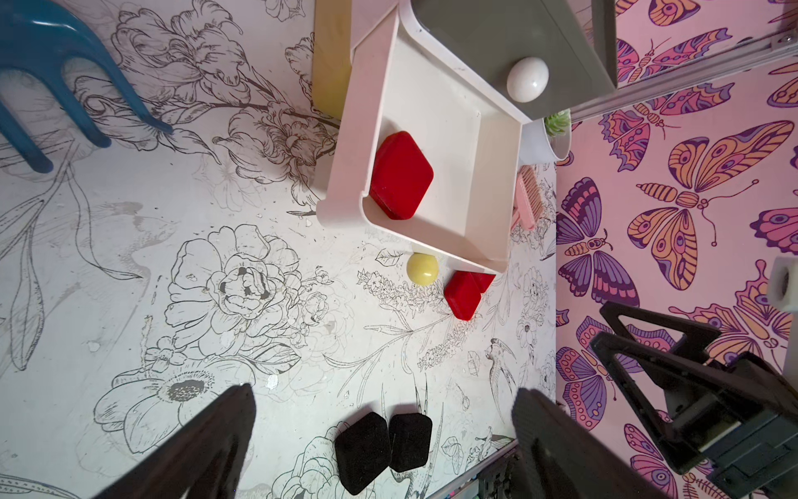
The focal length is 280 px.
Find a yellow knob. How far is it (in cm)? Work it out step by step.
Pixel: (422, 264)
Edges: (406, 267), (438, 271)
Size in the image = sqrt((438 - 406)^2 + (271 - 267)^2) = 32 px
Physical size: about 2.8 cm
Distance from the camera = focal length * physical size / size in the image = 280 * 2.8 / 32 = 24.5 cm
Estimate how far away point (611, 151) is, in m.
0.72
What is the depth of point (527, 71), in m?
0.21
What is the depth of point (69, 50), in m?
0.18
